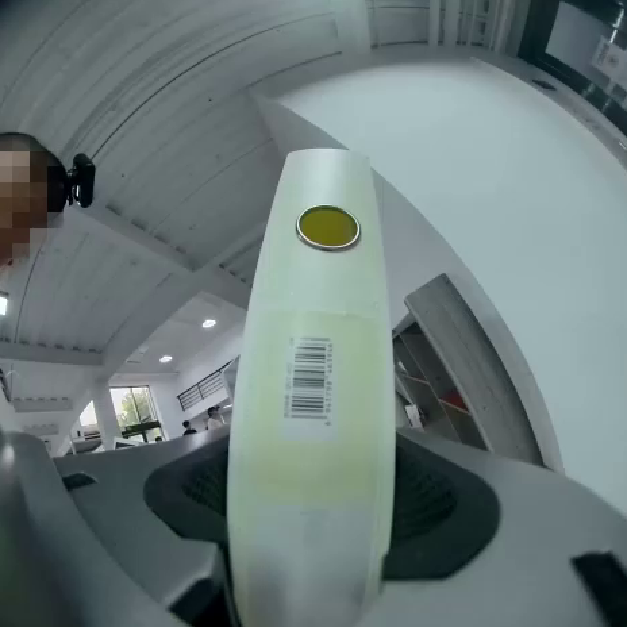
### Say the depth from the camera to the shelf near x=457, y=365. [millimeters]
439 millimeters

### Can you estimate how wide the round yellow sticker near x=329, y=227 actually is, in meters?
0.033 meters

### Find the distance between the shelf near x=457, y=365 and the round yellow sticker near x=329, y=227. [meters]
0.492 meters

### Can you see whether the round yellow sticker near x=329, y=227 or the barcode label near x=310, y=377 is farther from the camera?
the round yellow sticker

